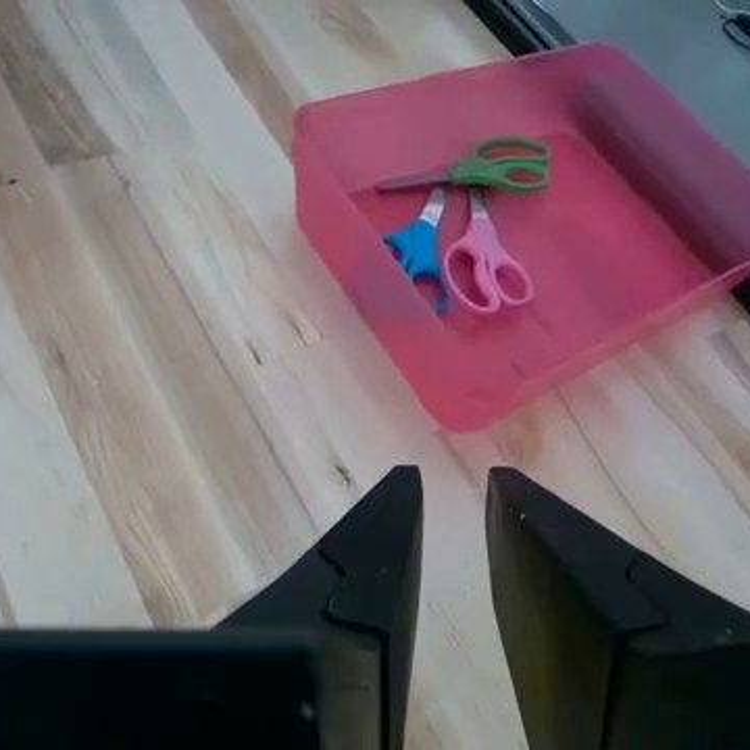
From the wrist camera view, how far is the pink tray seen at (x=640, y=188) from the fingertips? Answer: 43.2 cm in a straight line.
